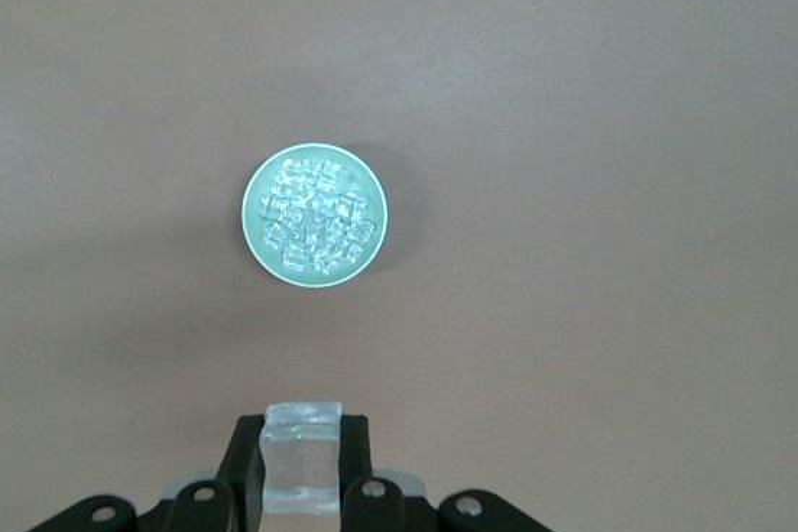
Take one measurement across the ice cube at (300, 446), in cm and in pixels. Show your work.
Actual span ≈ 2.8 cm
Opposite edges: (300, 402), (300, 513)
Span in the image = 513 - 402 = 111 px
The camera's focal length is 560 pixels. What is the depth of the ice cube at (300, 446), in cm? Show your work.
Distance from the camera = focal length · actual span / span in the image = 560 · 2.8 / 111 = 14.1 cm
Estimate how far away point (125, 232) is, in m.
0.572
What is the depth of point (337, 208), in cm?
54.7
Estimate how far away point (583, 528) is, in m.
0.632
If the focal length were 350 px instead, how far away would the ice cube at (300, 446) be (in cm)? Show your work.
Distance from the camera = focal length · actual span / span in the image = 350 · 2.8 / 111 = 8.8 cm
